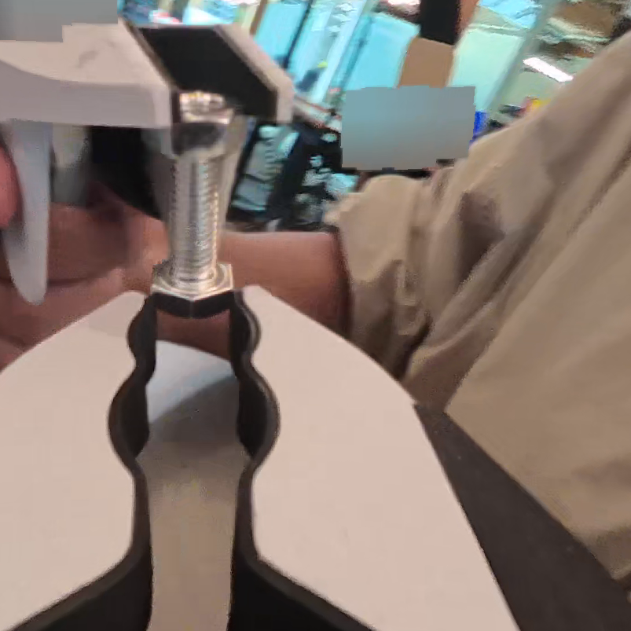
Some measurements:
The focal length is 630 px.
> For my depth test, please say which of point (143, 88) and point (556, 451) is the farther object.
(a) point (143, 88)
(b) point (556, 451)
(b) point (556, 451)
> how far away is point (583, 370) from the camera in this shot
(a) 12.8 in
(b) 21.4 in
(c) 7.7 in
(a) 12.8 in
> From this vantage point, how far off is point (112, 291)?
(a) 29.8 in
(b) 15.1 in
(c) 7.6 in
(c) 7.6 in
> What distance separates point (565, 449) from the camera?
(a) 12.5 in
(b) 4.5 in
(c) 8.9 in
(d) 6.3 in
(a) 12.5 in
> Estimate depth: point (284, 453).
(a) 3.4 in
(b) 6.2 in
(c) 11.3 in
(a) 3.4 in
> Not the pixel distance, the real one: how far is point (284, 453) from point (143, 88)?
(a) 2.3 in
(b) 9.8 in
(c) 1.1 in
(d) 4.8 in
(a) 2.3 in
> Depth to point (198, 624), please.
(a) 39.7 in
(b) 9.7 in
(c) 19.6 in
(b) 9.7 in
